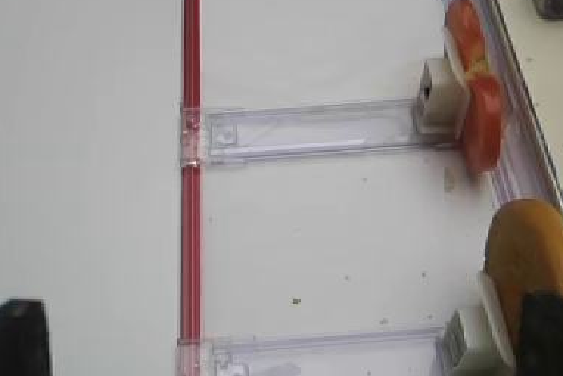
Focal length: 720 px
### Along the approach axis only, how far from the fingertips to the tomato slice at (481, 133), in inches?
8.8 inches.

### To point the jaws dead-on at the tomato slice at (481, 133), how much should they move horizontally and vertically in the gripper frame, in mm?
Right: 97 millimetres / down: 34 millimetres.

